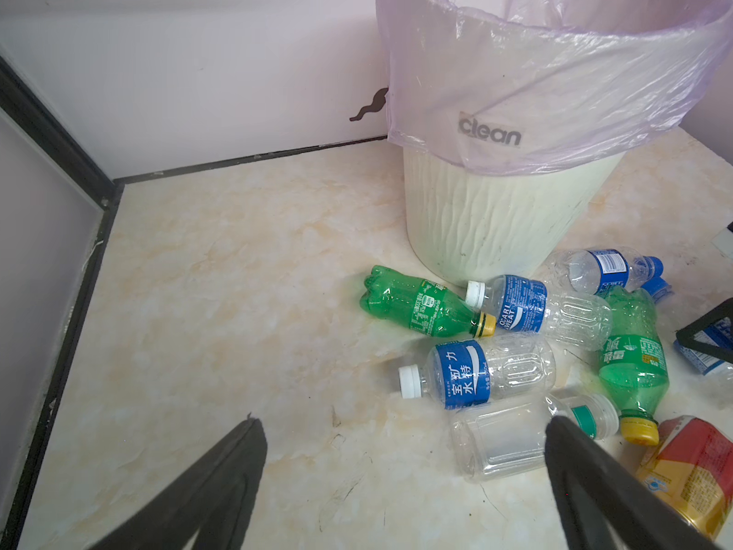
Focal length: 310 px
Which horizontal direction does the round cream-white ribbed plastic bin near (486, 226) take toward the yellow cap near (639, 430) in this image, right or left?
right
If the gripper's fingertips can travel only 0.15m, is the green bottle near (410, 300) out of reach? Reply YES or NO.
YES
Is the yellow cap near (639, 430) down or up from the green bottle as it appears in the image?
down
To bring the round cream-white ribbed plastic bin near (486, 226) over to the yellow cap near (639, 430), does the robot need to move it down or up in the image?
down
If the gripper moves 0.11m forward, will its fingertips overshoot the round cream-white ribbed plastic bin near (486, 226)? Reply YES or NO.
NO
